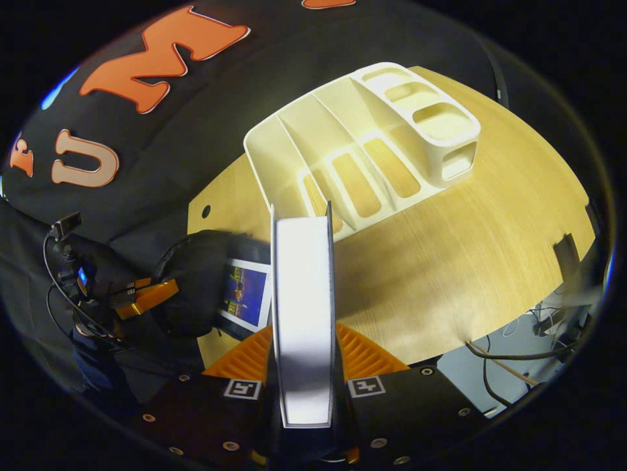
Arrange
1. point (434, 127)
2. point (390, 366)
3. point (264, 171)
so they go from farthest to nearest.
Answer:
point (264, 171), point (434, 127), point (390, 366)

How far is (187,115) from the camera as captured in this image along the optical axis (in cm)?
40.8

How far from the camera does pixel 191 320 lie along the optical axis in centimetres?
32.9

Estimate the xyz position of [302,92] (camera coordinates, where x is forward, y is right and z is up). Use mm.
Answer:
(471, -21, 462)

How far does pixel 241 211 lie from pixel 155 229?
0.592 m

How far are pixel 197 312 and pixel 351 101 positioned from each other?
21.65 inches

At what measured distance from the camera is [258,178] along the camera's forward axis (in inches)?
12.78

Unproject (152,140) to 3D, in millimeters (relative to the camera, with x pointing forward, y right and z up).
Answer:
(423, -464, 326)

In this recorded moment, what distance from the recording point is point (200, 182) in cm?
69.5

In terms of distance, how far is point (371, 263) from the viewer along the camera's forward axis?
0.336 metres

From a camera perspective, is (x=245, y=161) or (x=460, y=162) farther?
(x=245, y=161)

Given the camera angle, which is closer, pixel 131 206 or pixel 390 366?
pixel 390 366

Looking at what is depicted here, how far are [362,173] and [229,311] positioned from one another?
0.439 m

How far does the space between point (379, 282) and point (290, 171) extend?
32.1 centimetres

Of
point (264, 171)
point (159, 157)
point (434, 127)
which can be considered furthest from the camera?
point (159, 157)

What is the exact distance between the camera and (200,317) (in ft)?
1.157

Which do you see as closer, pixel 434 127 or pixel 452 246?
pixel 434 127

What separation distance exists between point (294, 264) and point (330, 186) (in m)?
0.339

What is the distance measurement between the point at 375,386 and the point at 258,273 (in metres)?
0.362

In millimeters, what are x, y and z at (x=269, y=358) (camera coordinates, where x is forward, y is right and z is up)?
(96, -23, -77)

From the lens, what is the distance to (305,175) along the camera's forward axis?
1.541 feet

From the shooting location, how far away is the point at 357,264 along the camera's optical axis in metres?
0.348

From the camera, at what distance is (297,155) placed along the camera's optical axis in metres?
0.425
